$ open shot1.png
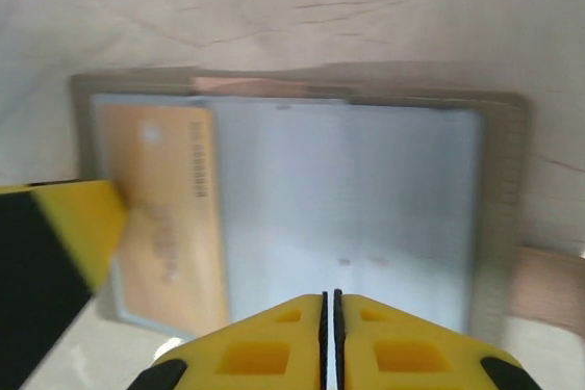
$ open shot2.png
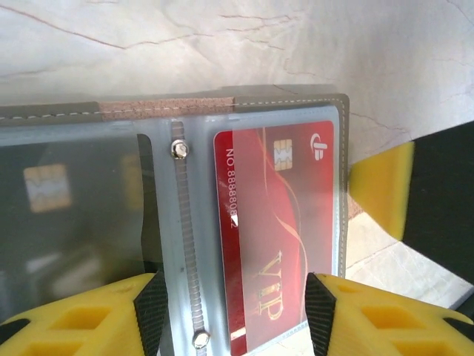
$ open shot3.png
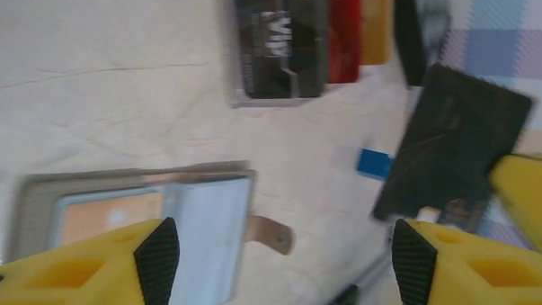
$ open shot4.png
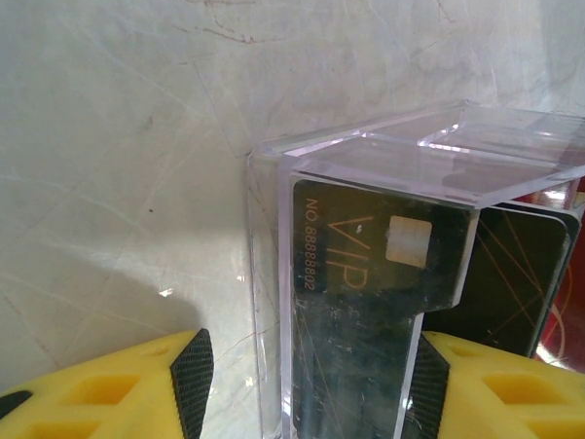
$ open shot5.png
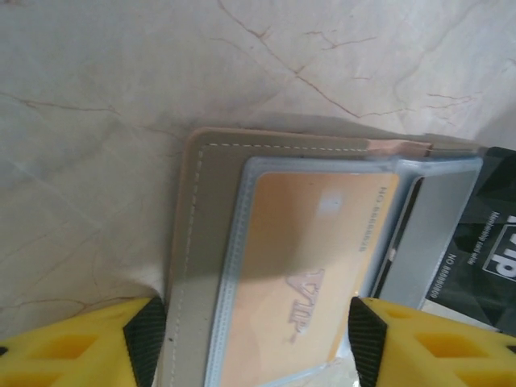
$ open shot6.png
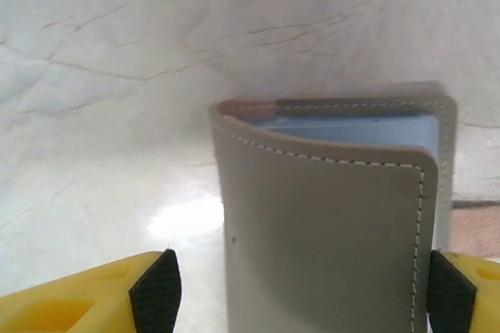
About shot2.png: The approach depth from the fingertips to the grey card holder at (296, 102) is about 6 cm.
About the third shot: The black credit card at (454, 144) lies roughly 12 cm from the fingertips.
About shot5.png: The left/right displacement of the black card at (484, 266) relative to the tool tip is 11 cm to the right.
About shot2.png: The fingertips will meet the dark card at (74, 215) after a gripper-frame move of 4 cm to the left, 3 cm up and 0 cm back.
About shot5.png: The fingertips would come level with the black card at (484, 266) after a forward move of 6 cm.
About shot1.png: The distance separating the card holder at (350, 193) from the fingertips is 4 cm.
